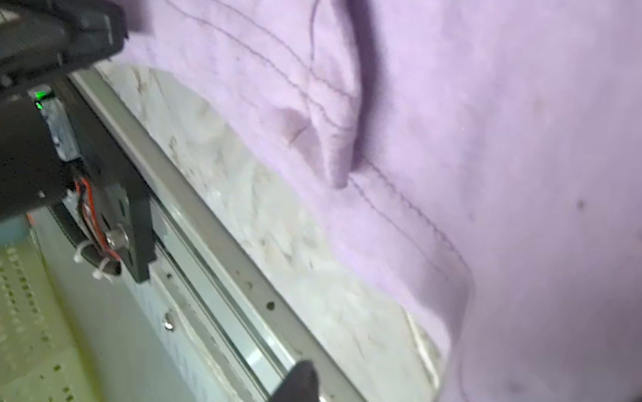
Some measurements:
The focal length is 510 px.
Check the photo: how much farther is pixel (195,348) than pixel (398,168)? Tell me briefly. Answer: 20.2 cm behind.
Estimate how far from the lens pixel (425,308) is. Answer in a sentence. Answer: That's 11.6 cm.
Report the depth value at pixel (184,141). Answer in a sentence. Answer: The depth is 22.2 cm.
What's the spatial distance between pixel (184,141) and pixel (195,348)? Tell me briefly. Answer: Somewhere around 12.7 cm.
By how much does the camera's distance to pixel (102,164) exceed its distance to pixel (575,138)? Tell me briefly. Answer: 22.9 cm, approximately.
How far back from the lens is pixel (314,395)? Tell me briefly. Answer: About 9.9 cm from the camera.
